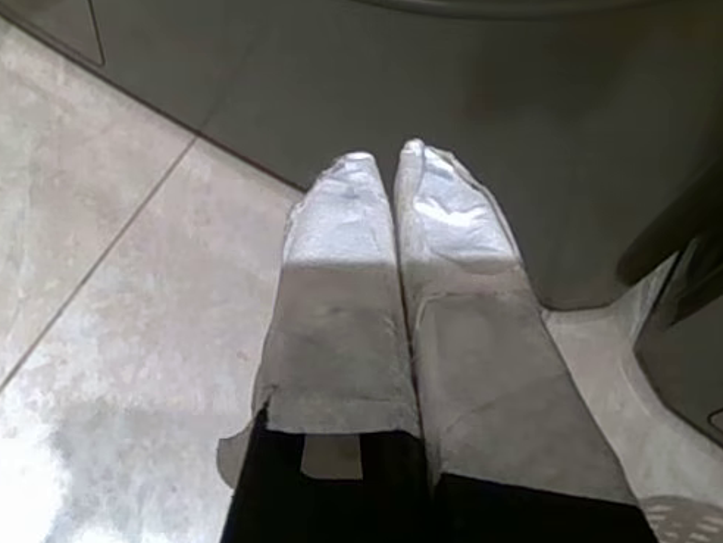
Please report the distance between the lens and pixel [512, 156]. (Unit: millimeters)
The depth is 601 mm.
the depth at pixel [473, 30]? (Unit: millimeters)
Around 509 mm.
Is pixel [15, 433] less than 300 mm from the camera?
no
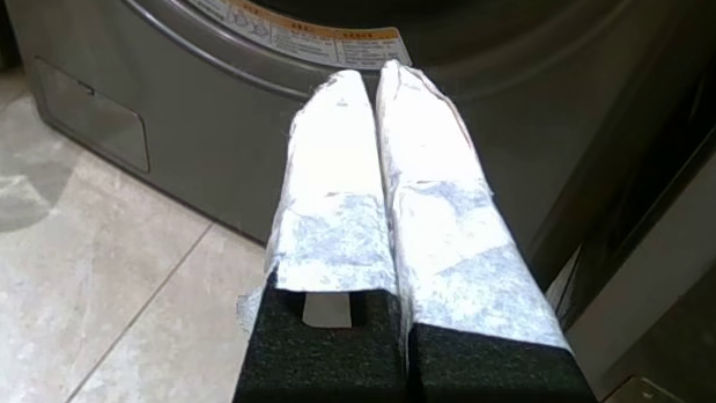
Please report the distance between the lens and pixel [671, 68]. (Unit: millimeters)
The depth is 506 mm.
the depth at pixel [639, 118]? (Unit: millimeters)
Around 549 mm.
Is pixel [146, 286] less than 1000 mm from the camera?
yes
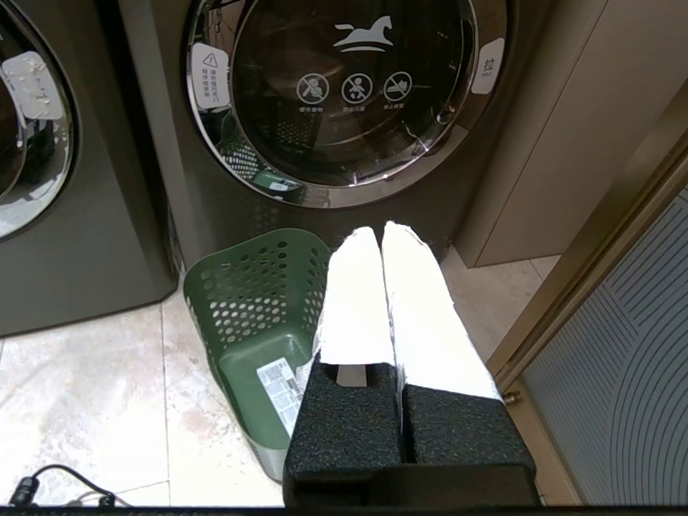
Please report the distance between the lens and the basket at [246, 308]. (Unit: millimeters)
The depth is 961 mm.
the depth at pixel [135, 95]? (Unit: millimeters)
Around 738 mm.
Is pixel [196, 242] less than 2000 mm from the camera?
yes
